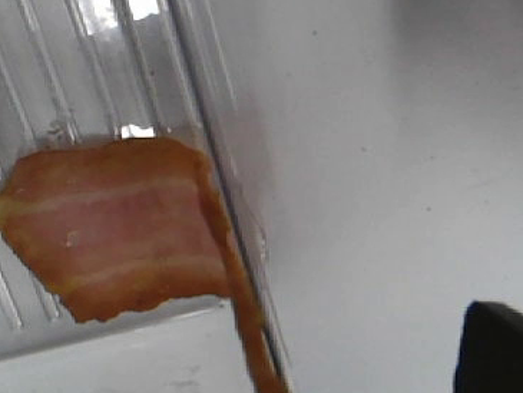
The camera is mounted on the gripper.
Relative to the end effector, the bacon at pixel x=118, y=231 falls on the left.
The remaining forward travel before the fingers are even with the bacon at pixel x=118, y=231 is 6.3 cm.
